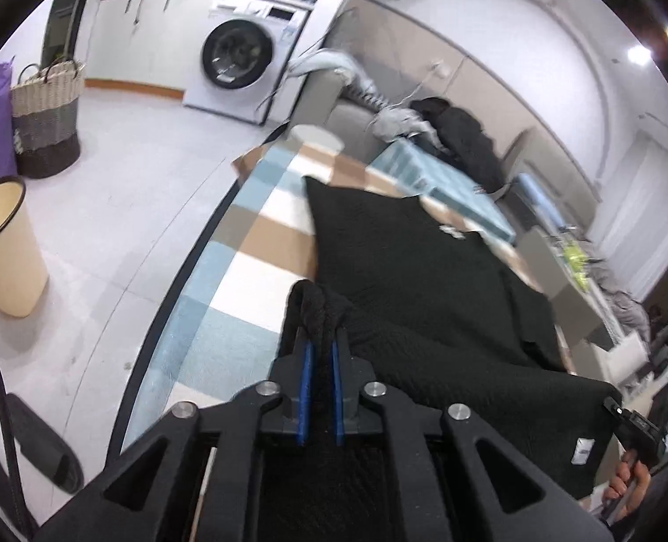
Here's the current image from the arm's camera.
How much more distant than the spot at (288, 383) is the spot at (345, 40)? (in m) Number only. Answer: 1.26
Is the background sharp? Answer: No, the background looks somewhat soft and hazy, especially toward the right side.
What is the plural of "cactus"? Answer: Cacti or cactuses
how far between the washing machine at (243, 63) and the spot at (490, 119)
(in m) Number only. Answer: 2.35
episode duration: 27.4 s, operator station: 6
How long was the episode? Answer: The episode lasted 27.4 seconds.
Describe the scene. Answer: A black garment is spread on a checked cloth in blue, brown and white, with a dark gripper holding part of it in the foreground. Behind it are a grey sofa with clothes piled on it and a white front-loading washer. A woven basket and a beige bin stand on the pale tiled floor to the left.
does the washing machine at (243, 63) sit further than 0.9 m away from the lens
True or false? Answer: true
